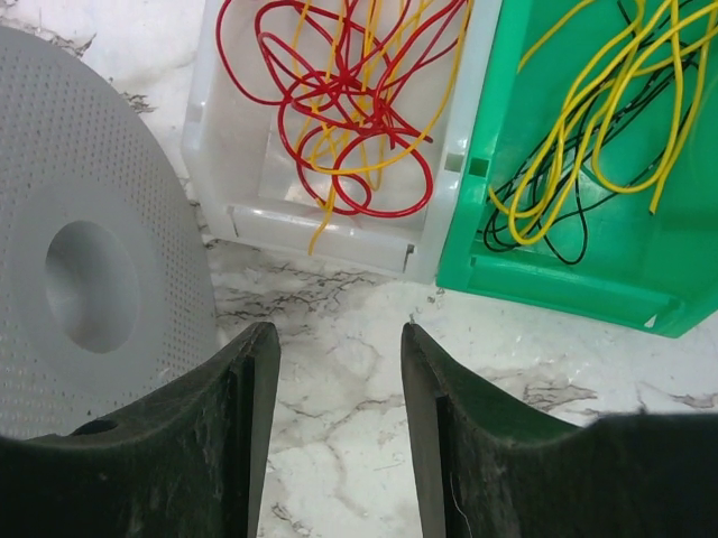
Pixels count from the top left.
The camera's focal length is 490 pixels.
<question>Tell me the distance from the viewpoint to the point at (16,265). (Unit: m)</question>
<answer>0.152 m</answer>
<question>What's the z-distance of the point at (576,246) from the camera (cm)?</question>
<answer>26.1 cm</answer>
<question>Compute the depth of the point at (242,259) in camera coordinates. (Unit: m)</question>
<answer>0.294 m</answer>
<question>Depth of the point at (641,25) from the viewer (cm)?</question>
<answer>24.1 cm</answer>
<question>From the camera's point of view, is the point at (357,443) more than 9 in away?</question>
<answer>yes</answer>
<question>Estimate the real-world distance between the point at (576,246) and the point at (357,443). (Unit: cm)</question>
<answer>17.0 cm</answer>
